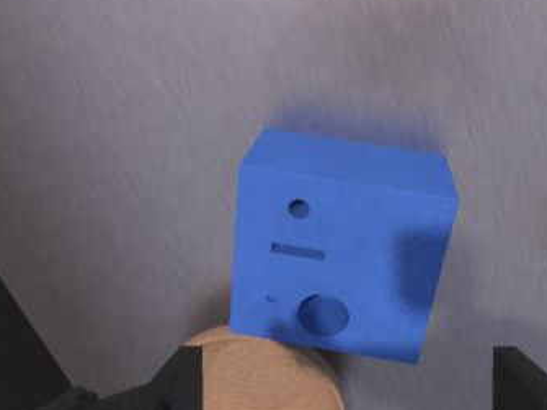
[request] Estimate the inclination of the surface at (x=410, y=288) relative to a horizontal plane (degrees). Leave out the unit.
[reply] 0
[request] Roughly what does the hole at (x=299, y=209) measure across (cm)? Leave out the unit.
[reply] 1
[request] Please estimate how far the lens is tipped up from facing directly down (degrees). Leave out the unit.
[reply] 30
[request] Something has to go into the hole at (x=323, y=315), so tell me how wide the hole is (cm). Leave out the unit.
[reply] 3
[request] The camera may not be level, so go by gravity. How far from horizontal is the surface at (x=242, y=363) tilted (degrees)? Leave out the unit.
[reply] 0
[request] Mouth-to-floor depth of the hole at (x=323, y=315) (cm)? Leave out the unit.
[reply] 4
